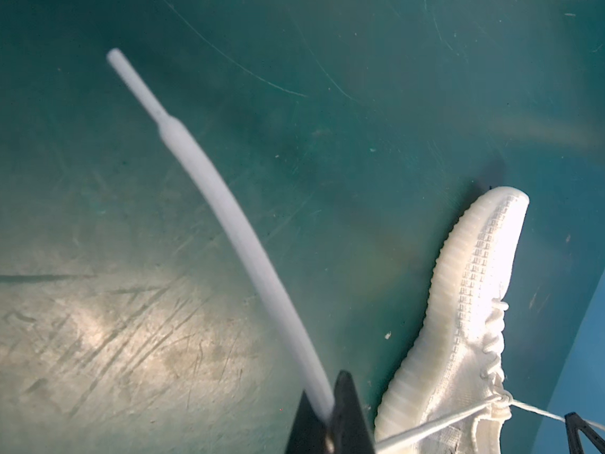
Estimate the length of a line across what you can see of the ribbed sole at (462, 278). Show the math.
True size ≈ 22.2 cm
Edge pixels: (380, 439), (509, 187)
Size in the image = √((509 − 380)² + (439 − 187)²) = 283 px
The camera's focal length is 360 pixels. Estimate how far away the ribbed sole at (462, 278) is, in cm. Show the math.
Distance = focal length × true size / size in the image = 360 × 22.2 / 283 = 28.2 cm
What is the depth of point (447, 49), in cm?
24.6
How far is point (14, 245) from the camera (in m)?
0.128
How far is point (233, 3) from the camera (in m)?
0.153
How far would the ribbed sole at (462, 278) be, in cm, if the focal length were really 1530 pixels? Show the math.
Distance = focal length × true size / size in the image = 1530 × 22.2 / 283 = 120.0 cm
